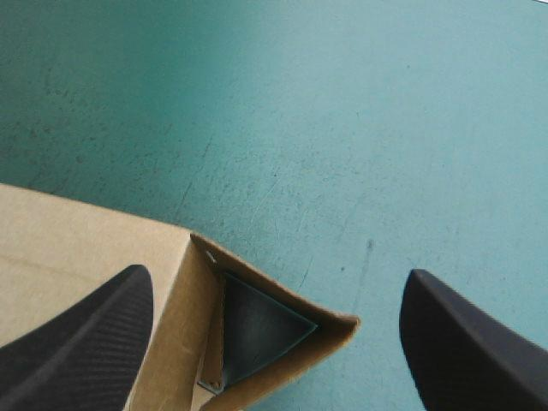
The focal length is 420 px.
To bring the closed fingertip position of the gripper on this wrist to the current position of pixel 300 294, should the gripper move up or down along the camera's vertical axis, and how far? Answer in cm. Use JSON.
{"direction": "down", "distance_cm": 7.3}

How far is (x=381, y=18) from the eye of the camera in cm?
51.8

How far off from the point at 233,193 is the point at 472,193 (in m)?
0.25

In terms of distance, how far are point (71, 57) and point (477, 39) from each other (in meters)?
0.47

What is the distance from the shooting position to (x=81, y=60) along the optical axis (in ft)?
1.58

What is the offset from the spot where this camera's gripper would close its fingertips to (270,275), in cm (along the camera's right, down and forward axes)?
(-0.4, 5.6, 29.1)

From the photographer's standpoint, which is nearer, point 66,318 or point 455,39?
point 66,318

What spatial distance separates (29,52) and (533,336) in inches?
23.74

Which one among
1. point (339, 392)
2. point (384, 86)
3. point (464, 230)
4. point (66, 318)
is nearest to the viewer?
point (66, 318)

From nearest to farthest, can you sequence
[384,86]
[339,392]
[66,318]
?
[66,318] < [339,392] < [384,86]

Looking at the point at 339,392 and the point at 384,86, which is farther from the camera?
the point at 384,86

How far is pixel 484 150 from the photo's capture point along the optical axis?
0.46 meters

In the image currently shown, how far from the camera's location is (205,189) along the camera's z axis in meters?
0.44

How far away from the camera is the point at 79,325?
3.35 inches

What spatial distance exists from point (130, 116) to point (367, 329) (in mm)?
328

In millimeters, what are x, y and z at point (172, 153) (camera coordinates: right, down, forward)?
(-107, -34, 450)

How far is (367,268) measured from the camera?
1.374 ft

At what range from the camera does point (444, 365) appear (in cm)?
9.6

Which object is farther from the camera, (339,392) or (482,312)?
(339,392)

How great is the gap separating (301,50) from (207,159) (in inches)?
6.85

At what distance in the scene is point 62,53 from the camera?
1.587 ft

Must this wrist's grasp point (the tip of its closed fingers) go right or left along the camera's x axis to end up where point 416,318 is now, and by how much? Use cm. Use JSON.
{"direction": "right", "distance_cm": 3.6}

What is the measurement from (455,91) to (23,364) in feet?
1.66

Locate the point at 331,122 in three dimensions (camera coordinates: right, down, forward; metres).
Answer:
(0.065, -0.070, 0.469)

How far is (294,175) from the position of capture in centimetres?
44.8

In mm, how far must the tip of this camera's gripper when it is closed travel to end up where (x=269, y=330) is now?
289

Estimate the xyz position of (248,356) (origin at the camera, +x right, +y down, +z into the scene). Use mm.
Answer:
(-22, 155, 385)
